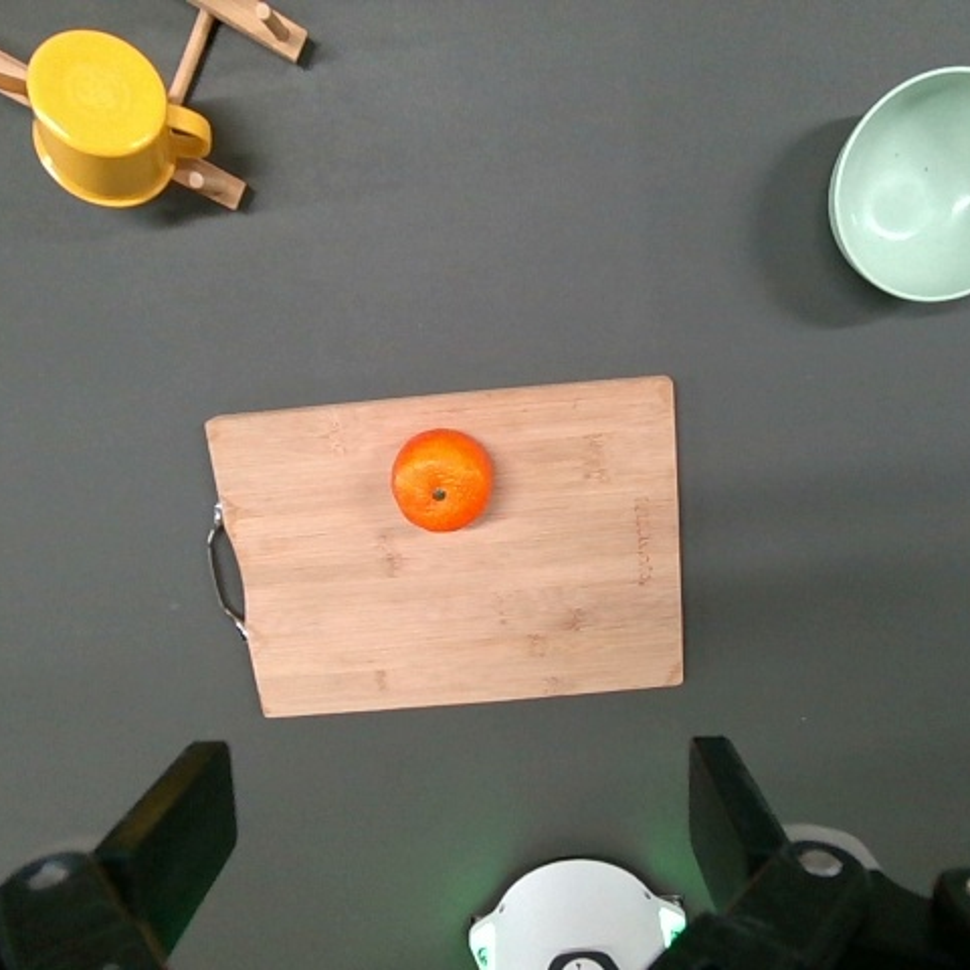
(1) In order to align with the orange, should the arm translate left or right?
Solution: left
(2) Is the board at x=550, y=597 to the gripper's left or to its right?
Solution: right
(3) What distance is the board from the camera at? No need to be exact.
Solution: around 59 cm
(4) find the forward offset of the orange from the fingertips along the tool axis
No need to be exact.
Solution: around 35 cm
